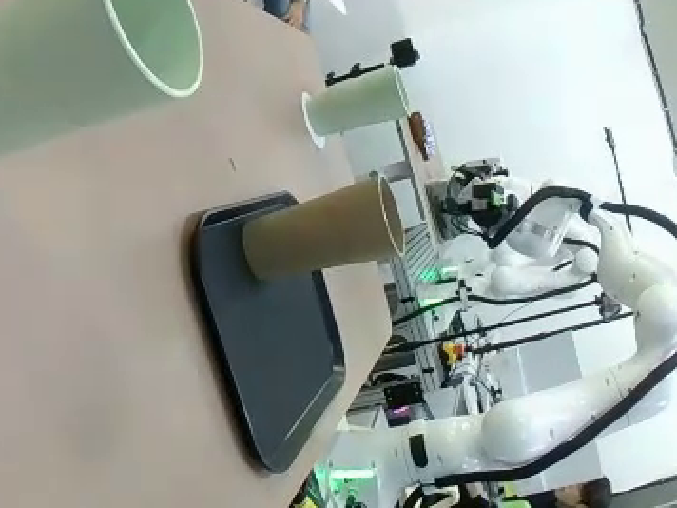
* **nearer the camera, the surface at (522, 6) or the surface at (244, 362):** surface at (244, 362)
* **nearer the camera, the surface at (318, 145) or the surface at (339, 215):** surface at (339, 215)
* **nearer the camera, the surface at (84, 21) or the surface at (244, 320):** surface at (84, 21)
* **sensor-to-surface at (476, 18) distance (millimetres):** 3525
* **point-to-point distance the surface at (244, 320)–the surface at (476, 18) (millimetres):** 3232
* **distance the surface at (522, 6) to the surface at (318, 145) (millimetres):** 2686
* **spatial distance the surface at (339, 215) to the surface at (84, 21) (millimetres):** 445
